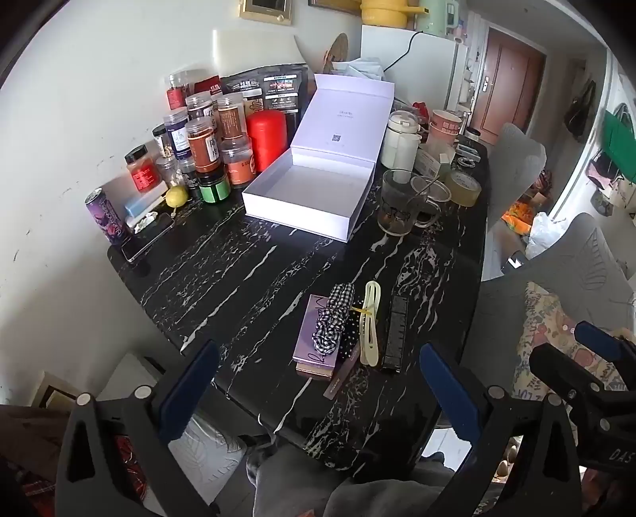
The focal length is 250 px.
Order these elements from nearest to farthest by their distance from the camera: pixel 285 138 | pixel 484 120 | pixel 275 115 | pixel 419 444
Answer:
pixel 419 444 → pixel 275 115 → pixel 285 138 → pixel 484 120

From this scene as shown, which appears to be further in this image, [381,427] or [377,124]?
[377,124]

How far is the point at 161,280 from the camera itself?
1.305 ft

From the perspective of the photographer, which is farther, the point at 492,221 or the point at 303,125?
the point at 492,221

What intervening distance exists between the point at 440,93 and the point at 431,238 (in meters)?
0.90

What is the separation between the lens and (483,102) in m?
2.34

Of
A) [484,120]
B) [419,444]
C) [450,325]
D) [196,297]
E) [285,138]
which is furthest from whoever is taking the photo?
[484,120]

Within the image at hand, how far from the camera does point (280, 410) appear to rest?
279mm

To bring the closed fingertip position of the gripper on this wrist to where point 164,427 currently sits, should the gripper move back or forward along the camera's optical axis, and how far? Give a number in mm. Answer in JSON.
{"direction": "back", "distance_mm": 76}

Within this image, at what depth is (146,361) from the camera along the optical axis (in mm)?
611

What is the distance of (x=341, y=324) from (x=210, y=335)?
8.12 inches

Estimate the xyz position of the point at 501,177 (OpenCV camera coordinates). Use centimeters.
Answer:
(60.9, -30.4, 59.4)

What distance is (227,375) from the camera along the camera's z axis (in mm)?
305

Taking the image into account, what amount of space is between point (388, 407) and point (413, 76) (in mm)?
1255

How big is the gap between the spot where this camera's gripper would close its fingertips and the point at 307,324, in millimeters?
167

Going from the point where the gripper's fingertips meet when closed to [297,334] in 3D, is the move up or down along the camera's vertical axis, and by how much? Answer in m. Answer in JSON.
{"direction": "down", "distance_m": 0.061}

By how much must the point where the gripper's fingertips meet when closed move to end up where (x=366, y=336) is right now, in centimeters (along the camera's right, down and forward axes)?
(6.6, 5.4, 17.9)

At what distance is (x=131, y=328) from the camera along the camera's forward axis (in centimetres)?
59.8

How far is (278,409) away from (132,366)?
0.60 meters

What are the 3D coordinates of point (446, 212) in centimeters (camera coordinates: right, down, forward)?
(31.2, -13.7, 51.8)

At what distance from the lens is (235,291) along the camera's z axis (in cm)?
38.8

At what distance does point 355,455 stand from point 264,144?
63.5cm

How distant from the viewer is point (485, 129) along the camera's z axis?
8.656 feet

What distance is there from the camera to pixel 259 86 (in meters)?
0.51

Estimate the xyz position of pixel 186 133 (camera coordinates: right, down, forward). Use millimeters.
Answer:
(-284, -295, 415)

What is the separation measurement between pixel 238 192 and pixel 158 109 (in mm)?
323

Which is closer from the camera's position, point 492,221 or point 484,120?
point 492,221
